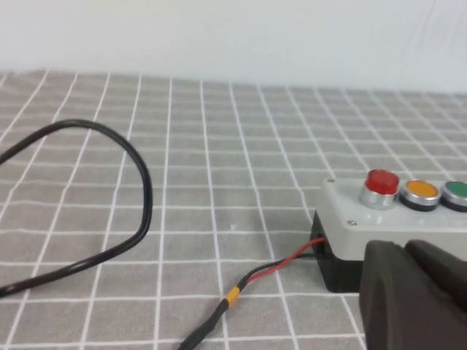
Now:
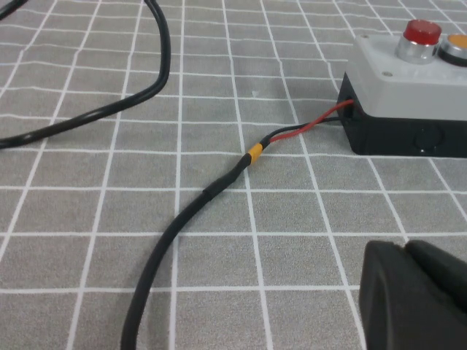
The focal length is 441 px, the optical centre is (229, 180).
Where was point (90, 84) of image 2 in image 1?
[76, 224]
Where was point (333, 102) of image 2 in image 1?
[307, 234]
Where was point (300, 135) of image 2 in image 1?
[277, 272]
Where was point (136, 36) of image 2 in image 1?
[122, 168]
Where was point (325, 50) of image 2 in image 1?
[298, 177]
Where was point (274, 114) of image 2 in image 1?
[251, 249]
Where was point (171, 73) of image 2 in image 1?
[154, 208]
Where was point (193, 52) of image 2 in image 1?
[176, 183]
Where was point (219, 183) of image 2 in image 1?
[197, 334]
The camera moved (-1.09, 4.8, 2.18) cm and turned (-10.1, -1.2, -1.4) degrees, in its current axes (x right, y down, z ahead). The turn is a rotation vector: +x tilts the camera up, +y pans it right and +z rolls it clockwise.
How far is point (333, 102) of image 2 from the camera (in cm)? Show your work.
Same point in image 1: (307, 234)
Lens distortion: small
Without the rotation = (307, 234) rotated by (10.1, 1.2, 1.4) degrees = (316, 158)
Disparity in y = 158 − 102 = 56 px
Pixels from centre = 158 − 180 = -22 px
Depth = (focal length × move down − pixels from centre × move ahead) / disparity = (441 × 4.8 − (-22) × 2.18) / 56 = (2116.8 − (-47.96)) / 56 = 2164.76 / 56 = 38.7 cm
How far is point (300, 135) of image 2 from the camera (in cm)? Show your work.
Same point in image 1: (277, 272)
Lens distortion: small
Without the rotation = (277, 272) rotated by (10.1, 1.2, 1.4) degrees = (284, 194)
Disparity in y = 194 − 135 = 59 px
Pixels from centre = 194 − 180 = 14 px
Depth = (focal length × move down − pixels from centre × move ahead) / disparity = (441 × 4.8 − 14 × 2.18) / 59 = (2116.8 − 30.52) / 59 = 2086.28 / 59 = 35.4 cm
